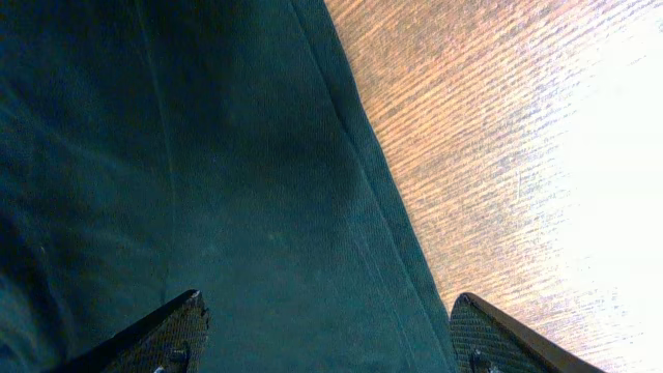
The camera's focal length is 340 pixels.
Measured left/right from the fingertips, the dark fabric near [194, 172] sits 8.1 cm to the left.
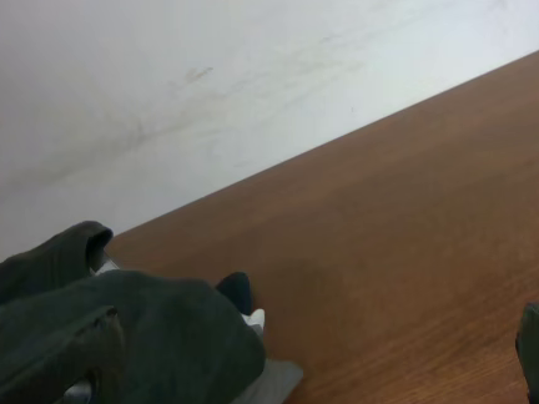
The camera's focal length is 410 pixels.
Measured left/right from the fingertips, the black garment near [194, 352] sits 6.6 cm to the left.
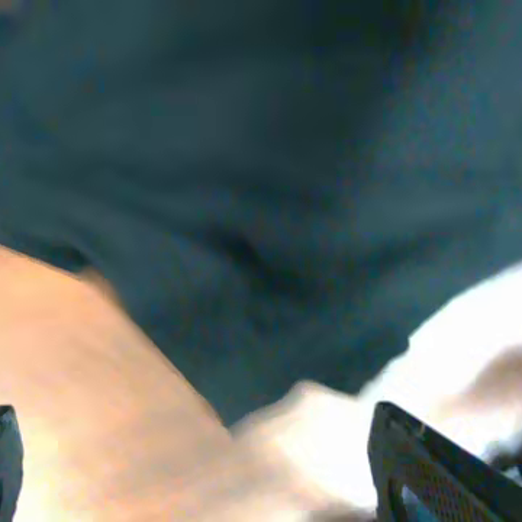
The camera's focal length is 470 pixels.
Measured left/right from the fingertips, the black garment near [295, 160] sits 6.7 cm to the right.
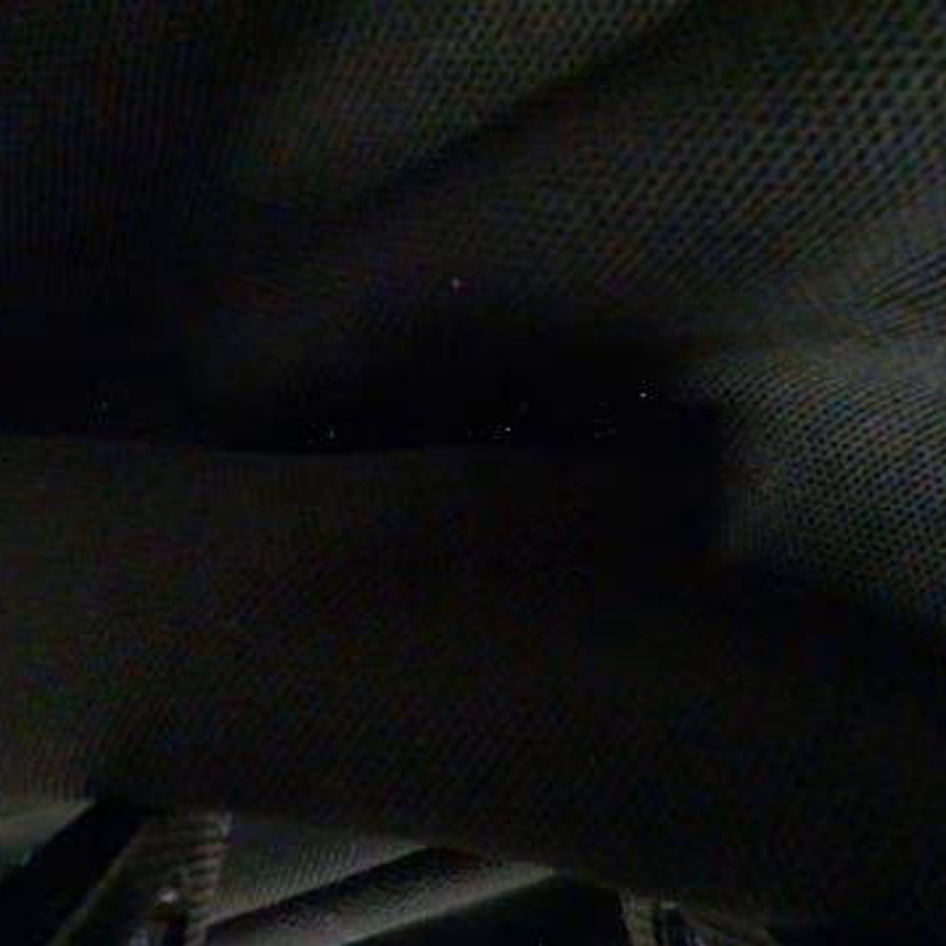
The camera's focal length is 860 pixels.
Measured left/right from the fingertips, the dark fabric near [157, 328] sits 2.8 cm to the left.
